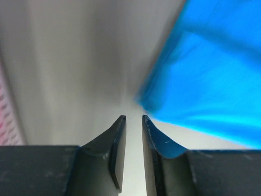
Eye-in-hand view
Tell me: the shirt at (x=212, y=81) or the spot at pixel (x=75, y=116), which is nearer the camera? Answer in JSON.
Answer:
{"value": "shirt at (x=212, y=81)"}
What distance separates the spot at pixel (x=112, y=17) from the camera in mm? Answer in JSON.
Answer:
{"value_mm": 116}
quick q: the spot at pixel (x=183, y=93) farther from cam than the spot at pixel (x=90, y=129)? Answer in JSON.
Answer:
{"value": false}
Find the distance between the spot at pixel (x=65, y=97) and the camera. (in mm) Answer in JSON.
Answer:
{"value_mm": 163}
